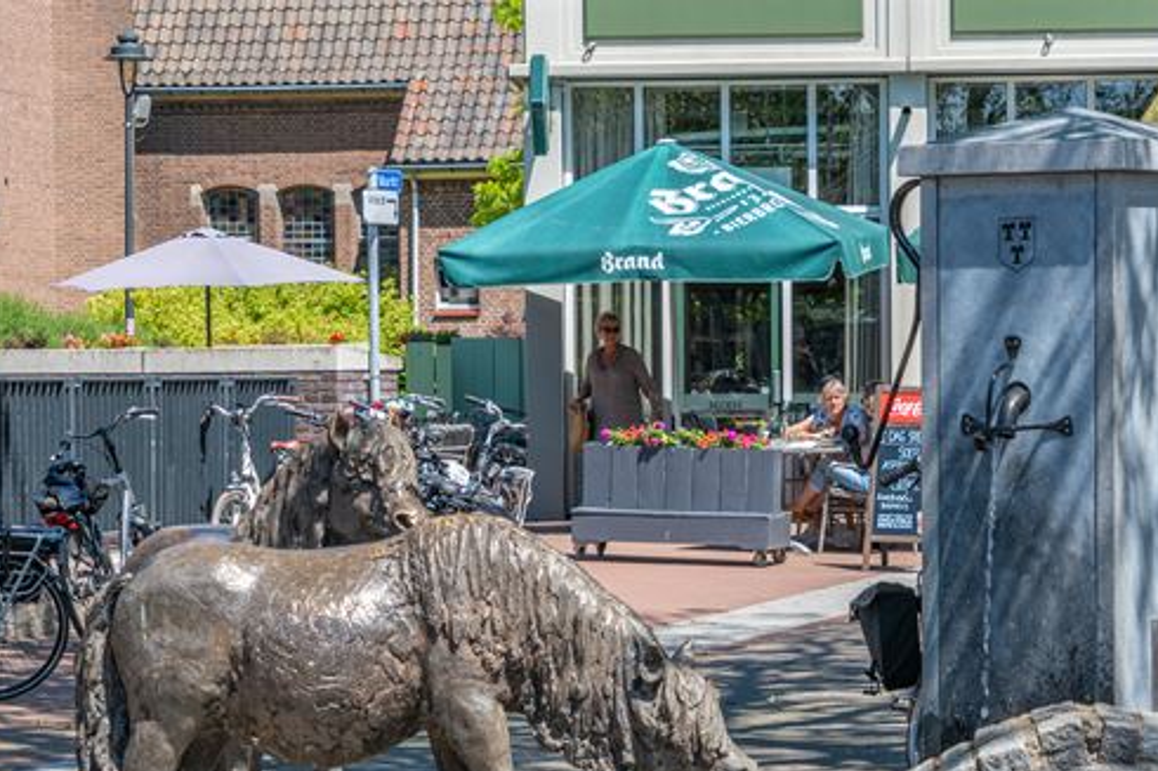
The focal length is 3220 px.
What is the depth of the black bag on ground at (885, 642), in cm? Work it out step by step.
Endpoints: (886, 580), (886, 691)
True span ≈ 36.1 cm
Span in pixels = 691 − 580 = 111 px
Depth = focal length × true span ÷ span in pixels = 3220 × 36.1 ÷ 111 = 1047.2 cm
